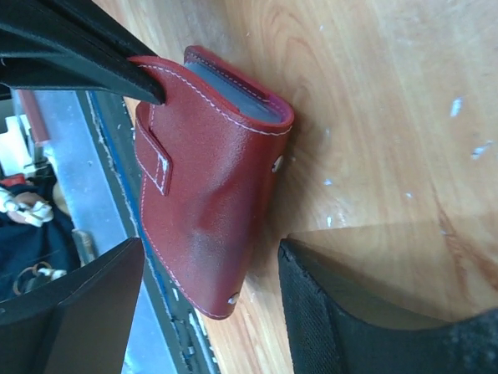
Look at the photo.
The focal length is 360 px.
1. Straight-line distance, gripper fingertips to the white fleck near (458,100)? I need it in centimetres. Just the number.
10.0
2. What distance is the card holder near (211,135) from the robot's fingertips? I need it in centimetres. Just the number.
4.9
